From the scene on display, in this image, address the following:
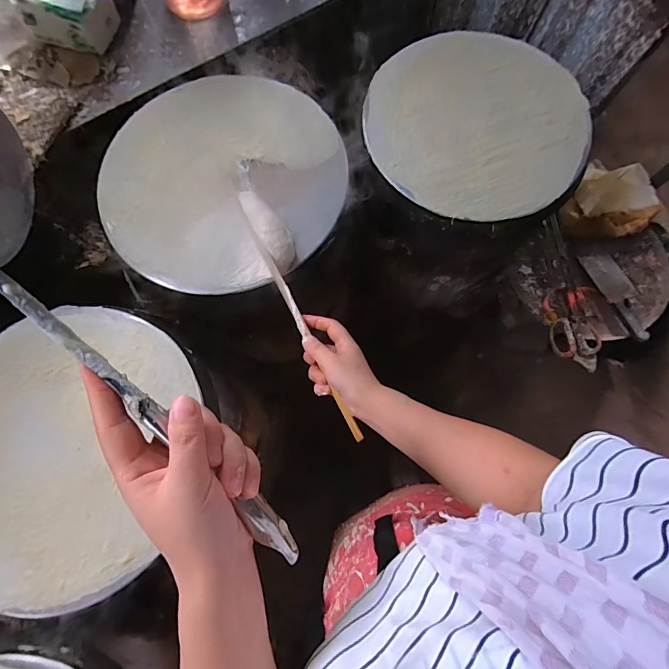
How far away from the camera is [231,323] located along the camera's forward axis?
79.5 cm

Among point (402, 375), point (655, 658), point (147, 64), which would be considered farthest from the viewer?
point (402, 375)

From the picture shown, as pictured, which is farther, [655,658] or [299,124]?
[299,124]

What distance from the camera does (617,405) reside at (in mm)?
1306

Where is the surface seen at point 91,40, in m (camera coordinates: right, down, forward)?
(-0.382, -0.462, 0.618)

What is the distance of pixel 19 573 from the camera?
1.533 feet

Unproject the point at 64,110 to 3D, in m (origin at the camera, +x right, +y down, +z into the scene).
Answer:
(-0.428, -0.355, 0.624)

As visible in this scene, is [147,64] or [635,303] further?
[635,303]

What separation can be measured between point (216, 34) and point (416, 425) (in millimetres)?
719

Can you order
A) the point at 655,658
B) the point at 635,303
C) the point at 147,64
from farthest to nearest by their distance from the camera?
the point at 635,303
the point at 147,64
the point at 655,658

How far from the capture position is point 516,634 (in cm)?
20.1

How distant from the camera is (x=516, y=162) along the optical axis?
62.3 cm

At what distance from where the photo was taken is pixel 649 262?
98.0 cm

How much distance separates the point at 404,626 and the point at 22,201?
1.245 feet

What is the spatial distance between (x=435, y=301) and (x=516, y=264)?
25.1 cm

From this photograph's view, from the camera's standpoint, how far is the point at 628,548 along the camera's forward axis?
0.20m

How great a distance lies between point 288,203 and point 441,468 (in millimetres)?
409

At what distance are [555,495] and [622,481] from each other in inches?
2.02

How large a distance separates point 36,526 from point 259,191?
0.52 m

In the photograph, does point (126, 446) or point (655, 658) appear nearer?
point (655, 658)

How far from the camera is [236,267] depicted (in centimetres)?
54.8

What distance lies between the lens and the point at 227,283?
1.788 feet

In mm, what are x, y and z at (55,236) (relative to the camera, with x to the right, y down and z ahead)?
(-819, -289, 1154)
